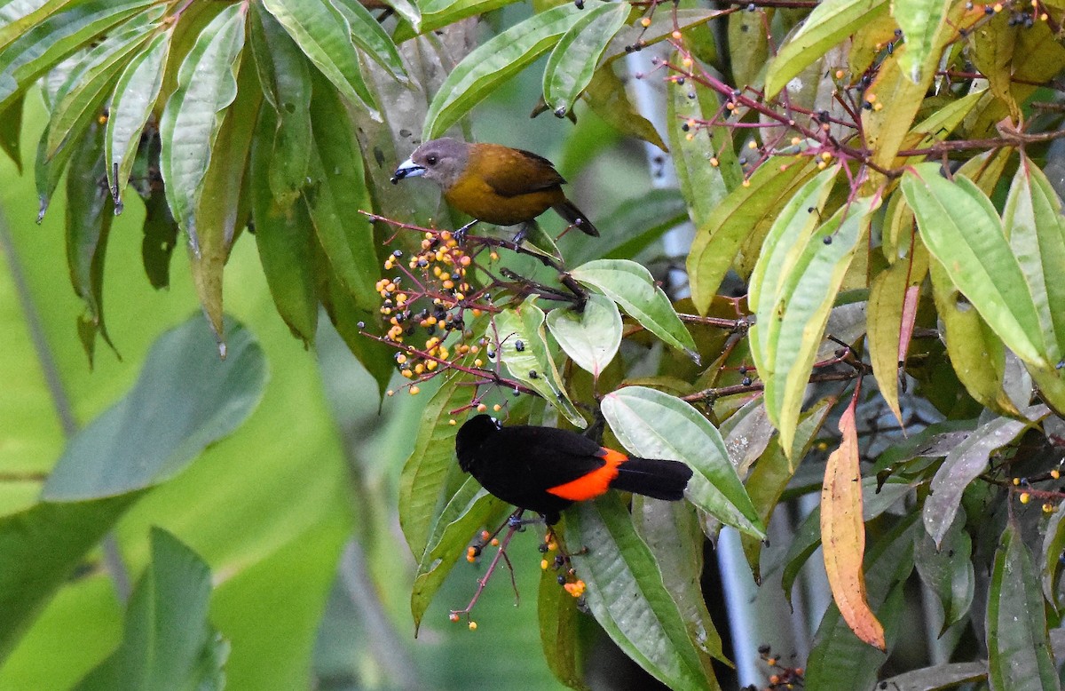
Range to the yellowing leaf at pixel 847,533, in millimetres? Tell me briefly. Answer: Roughly 970 mm.
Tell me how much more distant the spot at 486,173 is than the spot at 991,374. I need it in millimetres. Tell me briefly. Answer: The gap is 445 mm.
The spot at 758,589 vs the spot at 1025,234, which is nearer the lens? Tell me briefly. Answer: Looks like the spot at 1025,234.
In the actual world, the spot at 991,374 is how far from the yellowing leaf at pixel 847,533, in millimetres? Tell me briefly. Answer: 130 mm or so.
